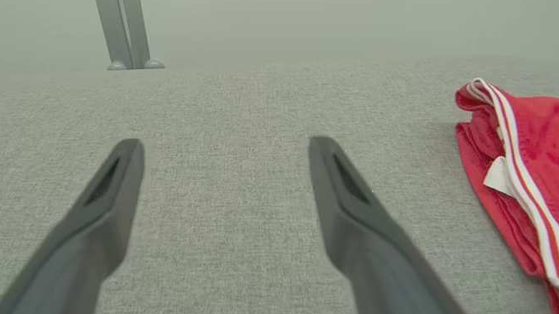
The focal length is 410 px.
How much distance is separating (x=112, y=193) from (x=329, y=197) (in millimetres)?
47

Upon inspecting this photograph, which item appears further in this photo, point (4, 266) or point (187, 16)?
point (187, 16)

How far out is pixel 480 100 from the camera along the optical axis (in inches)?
12.13

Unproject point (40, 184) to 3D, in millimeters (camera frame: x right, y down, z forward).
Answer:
(-167, 21, 272)

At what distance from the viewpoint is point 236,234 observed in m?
0.25

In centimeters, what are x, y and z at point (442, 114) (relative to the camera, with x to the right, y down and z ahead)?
(13.1, -3.5, 36.2)

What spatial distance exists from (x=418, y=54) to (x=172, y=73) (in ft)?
1.64

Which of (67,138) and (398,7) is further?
(398,7)

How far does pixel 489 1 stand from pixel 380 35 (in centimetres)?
17.6

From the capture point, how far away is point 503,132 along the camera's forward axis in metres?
0.28

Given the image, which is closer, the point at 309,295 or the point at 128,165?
the point at 128,165

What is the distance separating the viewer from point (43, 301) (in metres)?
0.06

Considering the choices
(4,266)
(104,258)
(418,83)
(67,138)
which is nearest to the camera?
(104,258)

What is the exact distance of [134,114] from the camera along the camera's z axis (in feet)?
1.13

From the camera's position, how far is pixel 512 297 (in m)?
0.23

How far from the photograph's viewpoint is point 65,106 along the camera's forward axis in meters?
0.36

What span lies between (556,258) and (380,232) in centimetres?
19.2

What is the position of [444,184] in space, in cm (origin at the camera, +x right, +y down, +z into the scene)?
(10.6, 1.7, 29.5)

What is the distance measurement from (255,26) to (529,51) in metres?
0.48

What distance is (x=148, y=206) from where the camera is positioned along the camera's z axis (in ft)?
0.86

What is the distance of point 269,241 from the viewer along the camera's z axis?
0.810 feet

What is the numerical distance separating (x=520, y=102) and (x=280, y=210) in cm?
18.1

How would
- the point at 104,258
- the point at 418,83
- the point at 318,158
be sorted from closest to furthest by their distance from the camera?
the point at 104,258 → the point at 318,158 → the point at 418,83
